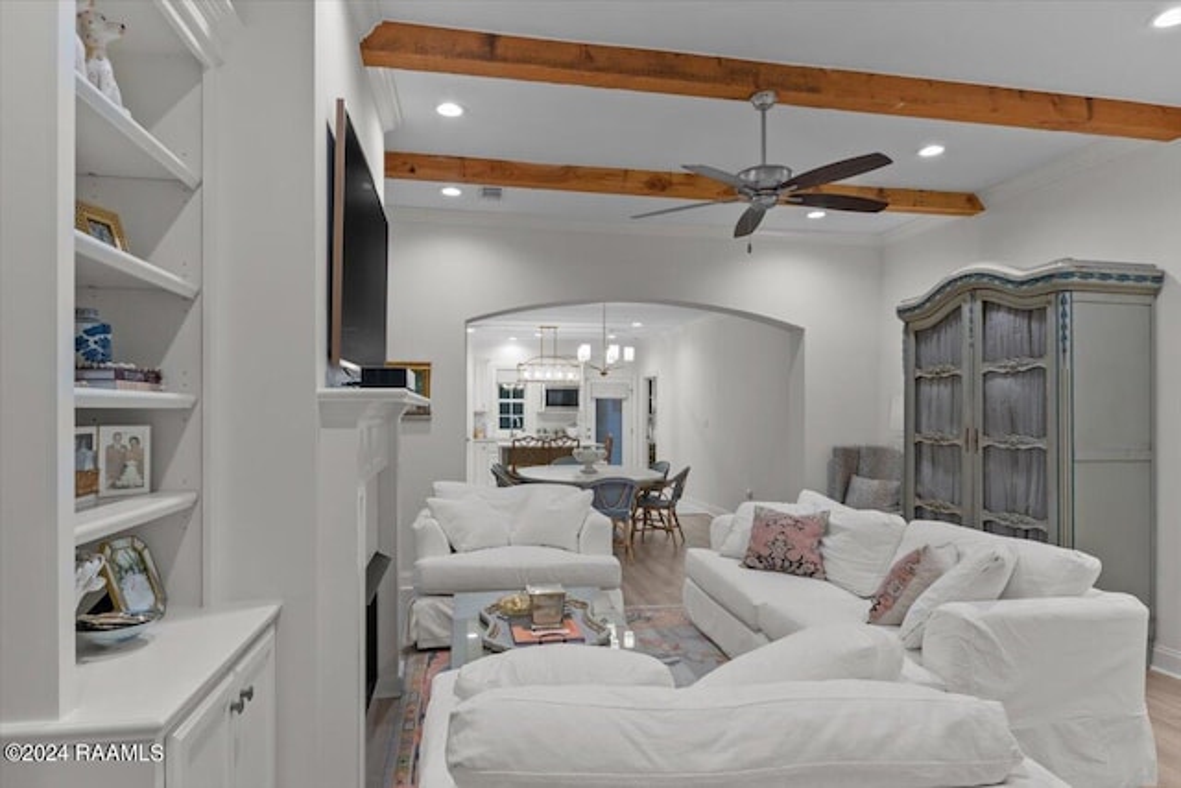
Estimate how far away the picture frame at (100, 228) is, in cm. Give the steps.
Edges: (76, 202), (126, 249)
Actual span ≈ 17.1 cm
Apparent span = √((126 - 76)² + (249 - 202)²) = 69 px
Focal length ≈ 730 px
Distance from the camera = focal length · actual span / apparent span = 730 · 17.1 / 69 = 180.9 cm
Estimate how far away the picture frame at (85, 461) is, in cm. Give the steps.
Edges: (85, 426), (87, 503)
Actual span ≈ 17.8 cm
Apparent span = √((87 - 85)² + (503 - 426)²) = 77 px
Distance from the camera = focal length · actual span / apparent span = 730 · 17.8 / 77 = 168.8 cm
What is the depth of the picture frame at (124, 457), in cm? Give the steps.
Edges: (124, 425), (124, 495)
Actual span ≈ 17.8 cm
Apparent span = 495 - 425 = 70 px
Distance from the camera = focal length · actual span / apparent span = 730 · 17.8 / 70 = 185.6 cm
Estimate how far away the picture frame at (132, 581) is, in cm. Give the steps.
Edges: (116, 537), (144, 615)
Actual span ≈ 20.7 cm
Apparent span = √((144 - 116)² + (615 - 537)²) = 83 px
Distance from the camera = focal length · actual span / apparent span = 730 · 20.7 / 83 = 182.1 cm
